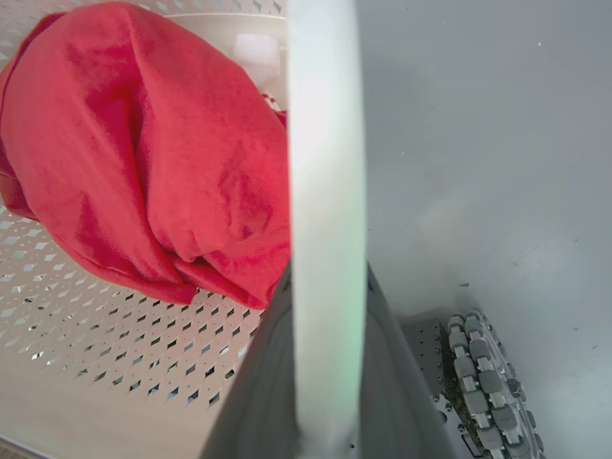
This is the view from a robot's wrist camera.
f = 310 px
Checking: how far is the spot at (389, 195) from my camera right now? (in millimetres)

about 432 millimeters

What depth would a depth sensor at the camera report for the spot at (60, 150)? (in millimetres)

about 204 millimeters

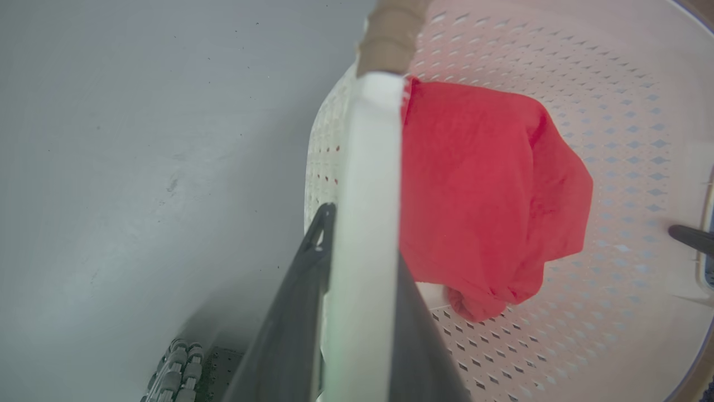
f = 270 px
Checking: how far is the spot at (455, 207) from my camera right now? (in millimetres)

about 193 millimeters

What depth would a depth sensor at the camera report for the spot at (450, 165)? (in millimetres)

about 194 millimeters

